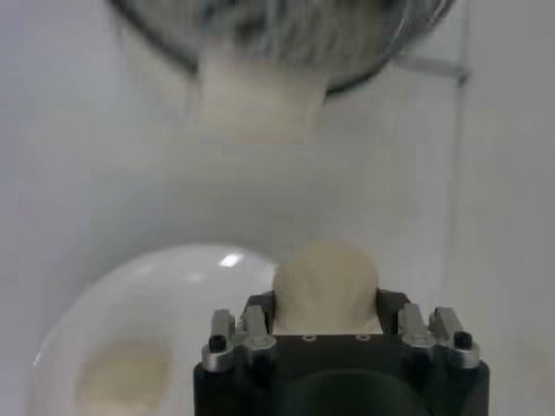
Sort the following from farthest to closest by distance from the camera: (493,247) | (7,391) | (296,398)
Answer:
(493,247) > (7,391) > (296,398)

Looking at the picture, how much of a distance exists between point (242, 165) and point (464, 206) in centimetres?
30.3

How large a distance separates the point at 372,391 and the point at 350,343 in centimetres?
3.0

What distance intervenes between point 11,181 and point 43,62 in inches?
5.12

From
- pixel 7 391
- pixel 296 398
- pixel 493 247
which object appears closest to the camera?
pixel 296 398

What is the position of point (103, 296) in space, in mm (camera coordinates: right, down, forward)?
(-185, 95, 416)

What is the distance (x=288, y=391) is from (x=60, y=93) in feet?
1.367

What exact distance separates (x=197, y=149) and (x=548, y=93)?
1.737ft

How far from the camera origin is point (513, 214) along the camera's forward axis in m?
0.503

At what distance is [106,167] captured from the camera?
429 mm

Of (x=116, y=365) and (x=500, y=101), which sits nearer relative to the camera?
(x=116, y=365)

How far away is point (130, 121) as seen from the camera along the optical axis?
0.439 metres

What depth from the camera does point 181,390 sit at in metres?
0.429

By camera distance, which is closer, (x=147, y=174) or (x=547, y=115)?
(x=147, y=174)

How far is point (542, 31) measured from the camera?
1.804 feet

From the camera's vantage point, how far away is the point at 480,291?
475 mm

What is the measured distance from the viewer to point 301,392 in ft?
0.441

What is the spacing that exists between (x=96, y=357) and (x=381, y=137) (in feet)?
1.445

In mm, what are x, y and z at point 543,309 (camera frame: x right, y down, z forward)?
(397, 151, 521)

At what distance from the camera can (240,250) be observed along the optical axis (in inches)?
18.15

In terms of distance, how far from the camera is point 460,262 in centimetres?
47.4

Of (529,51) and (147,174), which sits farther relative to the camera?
(529,51)

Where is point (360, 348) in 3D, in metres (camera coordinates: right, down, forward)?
(0.035, 0.060, 0.156)
